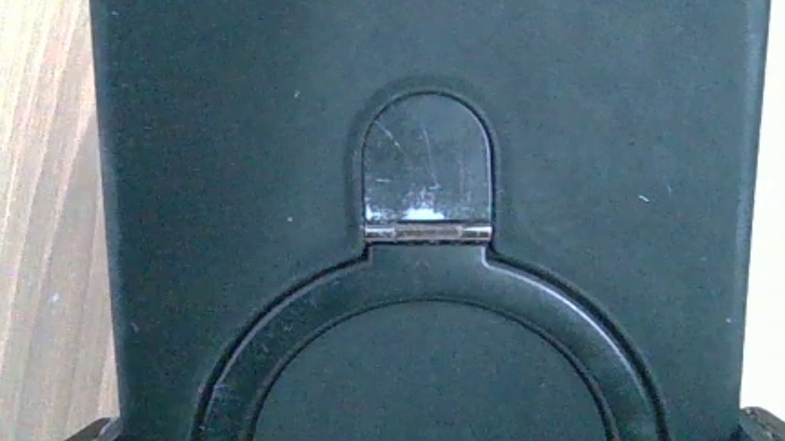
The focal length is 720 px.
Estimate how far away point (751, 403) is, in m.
0.167
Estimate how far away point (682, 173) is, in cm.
7.6
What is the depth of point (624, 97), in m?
0.075
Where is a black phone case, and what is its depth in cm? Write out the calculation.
Pixel: (431, 178)
Edges: (108, 225), (749, 225)
Apparent span = 749 - 108 = 641 px
Physical span ≈ 7.0 cm
Distance from the camera = focal length * physical span / apparent span = 720 * 7.0 / 641 = 7.9 cm
